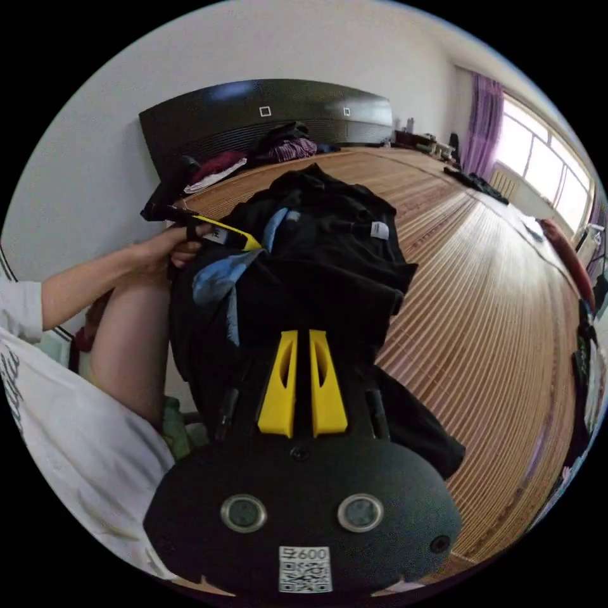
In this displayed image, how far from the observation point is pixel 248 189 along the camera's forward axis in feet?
1.61

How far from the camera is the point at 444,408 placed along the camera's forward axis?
150 millimetres

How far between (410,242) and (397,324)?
0.620ft

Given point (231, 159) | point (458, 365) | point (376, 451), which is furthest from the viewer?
point (231, 159)

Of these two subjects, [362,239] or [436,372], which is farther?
[362,239]

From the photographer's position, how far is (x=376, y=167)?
0.59 meters

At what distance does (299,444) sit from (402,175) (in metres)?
0.86

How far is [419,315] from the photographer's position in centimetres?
21.8

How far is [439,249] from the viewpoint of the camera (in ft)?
0.94

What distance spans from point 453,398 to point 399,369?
8.5cm

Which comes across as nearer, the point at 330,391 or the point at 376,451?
the point at 376,451

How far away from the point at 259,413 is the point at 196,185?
2.698ft

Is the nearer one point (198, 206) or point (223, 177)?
point (198, 206)

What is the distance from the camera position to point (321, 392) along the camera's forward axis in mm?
71

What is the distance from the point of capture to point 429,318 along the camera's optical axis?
215 mm

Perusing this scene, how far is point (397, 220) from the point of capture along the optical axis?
0.33 m

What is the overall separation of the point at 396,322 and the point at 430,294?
0.289ft

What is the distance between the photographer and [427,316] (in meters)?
0.22

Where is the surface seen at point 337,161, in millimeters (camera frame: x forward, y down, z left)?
(646, -687, -167)

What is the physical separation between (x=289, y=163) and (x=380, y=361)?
2.873ft

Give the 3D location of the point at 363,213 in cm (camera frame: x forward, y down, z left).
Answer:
(31.6, -19.5, -12.5)

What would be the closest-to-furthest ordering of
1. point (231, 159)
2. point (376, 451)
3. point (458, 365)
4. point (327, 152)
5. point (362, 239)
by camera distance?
point (376, 451) < point (458, 365) < point (362, 239) < point (231, 159) < point (327, 152)

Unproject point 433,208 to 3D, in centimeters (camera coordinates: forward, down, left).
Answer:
(37.8, -29.0, -37.4)
